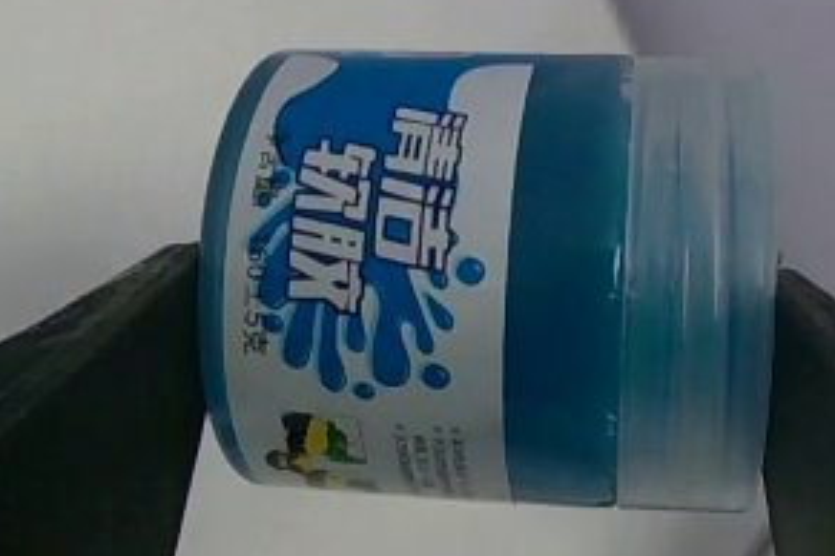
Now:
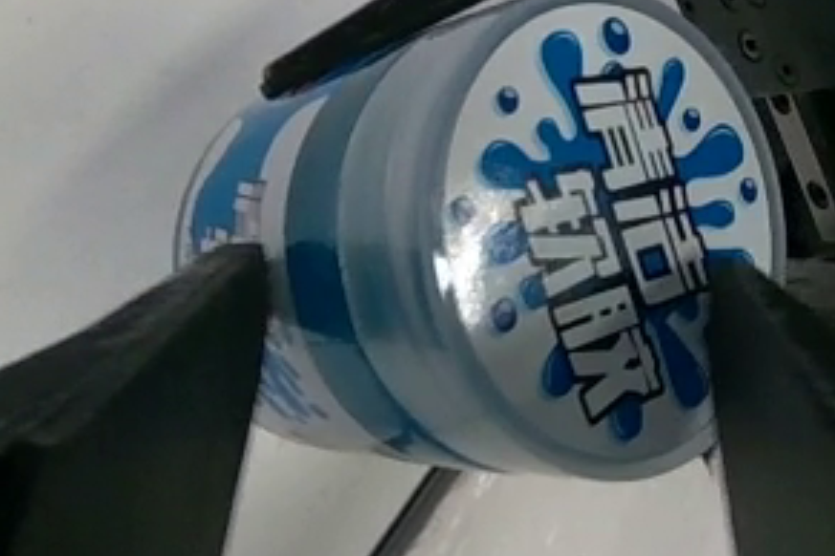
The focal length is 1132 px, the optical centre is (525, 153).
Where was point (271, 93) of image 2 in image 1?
moved
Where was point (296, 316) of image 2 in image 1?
moved
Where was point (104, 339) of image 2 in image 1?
on the gripper
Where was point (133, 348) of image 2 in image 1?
on the gripper
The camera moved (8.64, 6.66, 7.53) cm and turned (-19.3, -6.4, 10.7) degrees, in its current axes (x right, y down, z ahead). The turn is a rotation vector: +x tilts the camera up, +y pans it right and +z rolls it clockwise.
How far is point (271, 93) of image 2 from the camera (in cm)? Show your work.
Match in image 1: it moved, so can't triangulate
Depth ≈ 18.4 cm
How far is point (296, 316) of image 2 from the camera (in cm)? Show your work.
Match in image 1: it moved, so can't triangulate
Depth ≈ 15.0 cm
